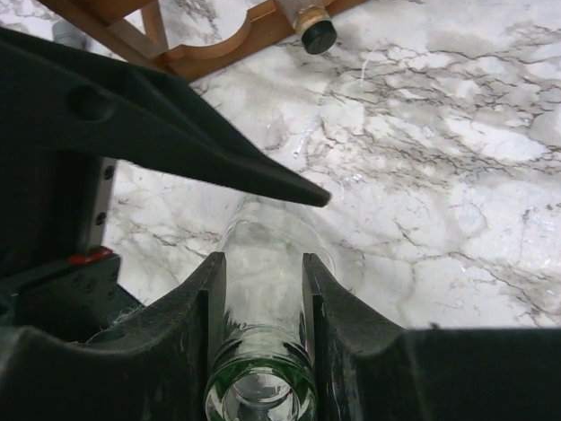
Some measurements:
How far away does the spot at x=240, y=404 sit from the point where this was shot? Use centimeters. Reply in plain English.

Looking through the camera, the spot at x=240, y=404 is about 10.3cm away.

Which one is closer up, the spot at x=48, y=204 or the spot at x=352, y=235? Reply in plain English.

In the depth comparison of the spot at x=48, y=204 and the spot at x=352, y=235, the closer one is the spot at x=48, y=204.

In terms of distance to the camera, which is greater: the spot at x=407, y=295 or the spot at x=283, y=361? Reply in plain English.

Of the spot at x=407, y=295 and the spot at x=283, y=361, the one with the larger depth is the spot at x=407, y=295.

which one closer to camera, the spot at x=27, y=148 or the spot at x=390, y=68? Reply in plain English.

Of the spot at x=27, y=148 and the spot at x=390, y=68, the shallower in depth is the spot at x=27, y=148.

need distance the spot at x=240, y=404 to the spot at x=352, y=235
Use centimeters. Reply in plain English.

Going straight from the spot at x=240, y=404 to the spot at x=352, y=235 covers 24.6cm.

